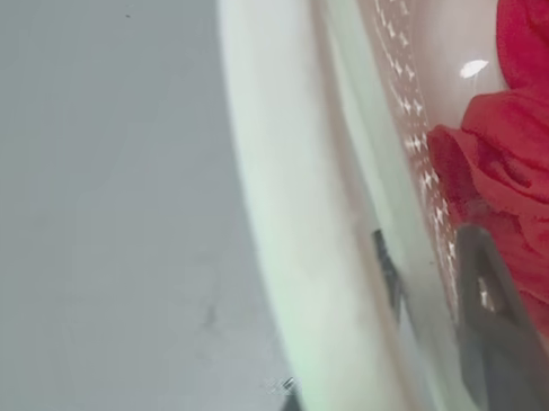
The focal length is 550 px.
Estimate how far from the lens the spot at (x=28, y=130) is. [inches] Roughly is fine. 17 in.
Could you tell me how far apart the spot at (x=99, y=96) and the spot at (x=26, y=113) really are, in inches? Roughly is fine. 2 in.
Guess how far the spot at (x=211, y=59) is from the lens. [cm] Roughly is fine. 40 cm.
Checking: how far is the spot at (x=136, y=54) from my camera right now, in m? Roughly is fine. 0.41 m.
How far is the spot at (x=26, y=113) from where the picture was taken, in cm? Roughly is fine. 44 cm.
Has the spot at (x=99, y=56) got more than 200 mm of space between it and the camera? Yep.
